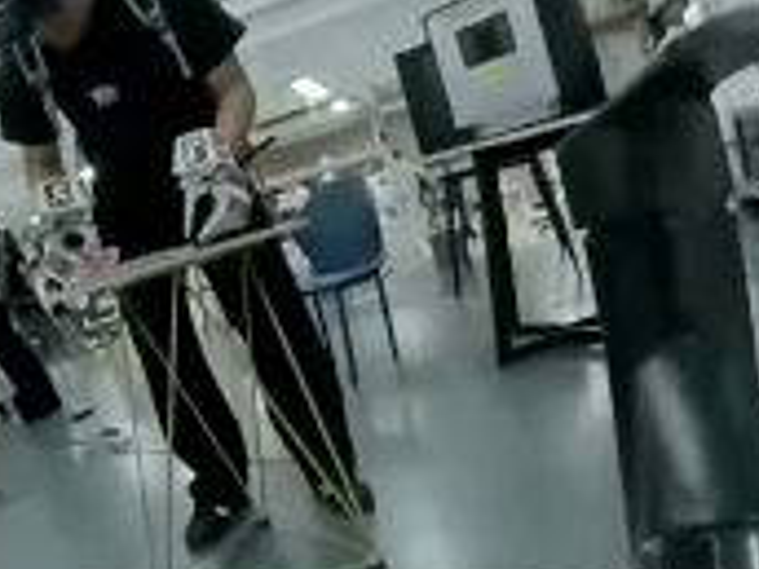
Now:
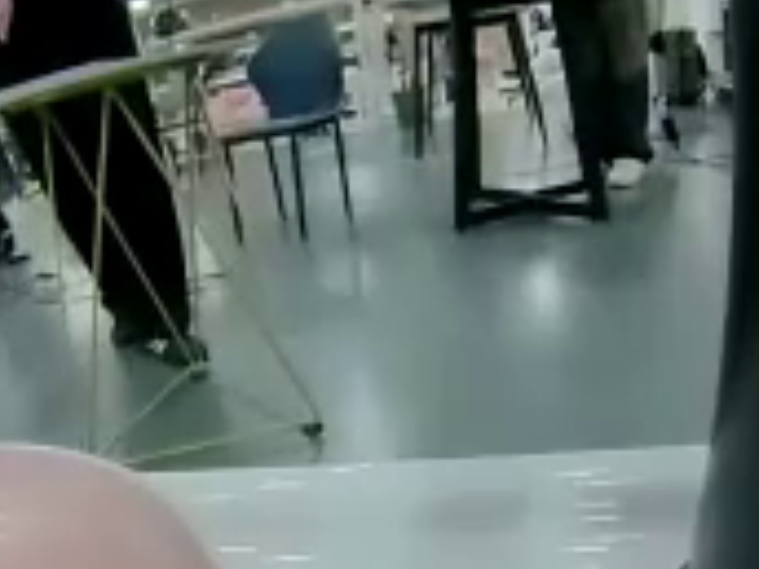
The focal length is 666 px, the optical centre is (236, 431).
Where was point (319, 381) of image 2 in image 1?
[380, 521]
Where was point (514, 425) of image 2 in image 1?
[567, 552]
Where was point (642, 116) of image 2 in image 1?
hidden
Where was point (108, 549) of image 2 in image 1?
out of view
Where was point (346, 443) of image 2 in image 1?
out of view
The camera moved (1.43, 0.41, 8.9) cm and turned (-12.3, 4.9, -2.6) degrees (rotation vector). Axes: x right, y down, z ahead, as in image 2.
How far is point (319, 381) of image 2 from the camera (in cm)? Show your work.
Same point in image 1: (380, 521)
Lens distortion: small
With the camera's turn undone = (380, 521) rotated by (12.3, -4.9, 2.6) degrees = (319, 382)
Parallax in y = 382 - 381 = 1 px, too small to triangulate
Depth ≈ 136.6 cm
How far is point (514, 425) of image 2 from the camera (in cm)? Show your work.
Same point in image 1: (567, 552)
Lens distortion: too large to triangulate
Depth ≈ 108.7 cm
